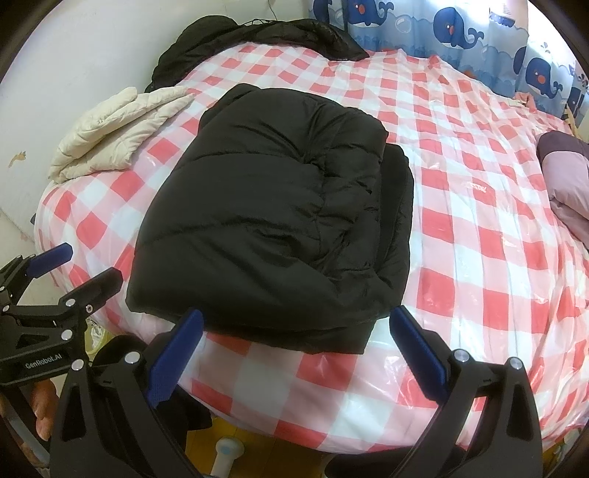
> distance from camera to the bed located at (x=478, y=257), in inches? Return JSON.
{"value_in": 9.4}
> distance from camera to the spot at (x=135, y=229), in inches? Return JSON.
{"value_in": 11.9}
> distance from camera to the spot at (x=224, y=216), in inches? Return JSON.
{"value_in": 5.9}
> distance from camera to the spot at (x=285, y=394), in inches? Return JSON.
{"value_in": 7.3}
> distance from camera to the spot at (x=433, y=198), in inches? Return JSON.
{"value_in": 11.9}
